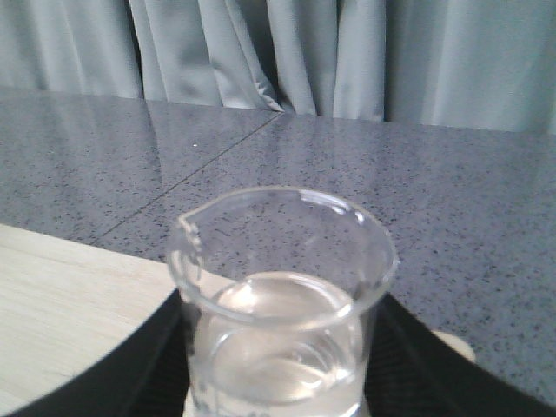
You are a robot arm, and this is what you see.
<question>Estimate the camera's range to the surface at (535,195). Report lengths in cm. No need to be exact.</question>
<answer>approx. 30 cm</answer>
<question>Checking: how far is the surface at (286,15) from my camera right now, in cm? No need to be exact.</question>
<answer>approx. 44 cm</answer>
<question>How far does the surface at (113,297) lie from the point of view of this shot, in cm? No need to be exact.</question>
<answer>approx. 18 cm</answer>
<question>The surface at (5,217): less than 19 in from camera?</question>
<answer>yes</answer>
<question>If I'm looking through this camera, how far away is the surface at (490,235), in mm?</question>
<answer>approx. 253 mm</answer>
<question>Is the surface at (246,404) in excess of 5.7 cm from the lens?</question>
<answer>yes</answer>
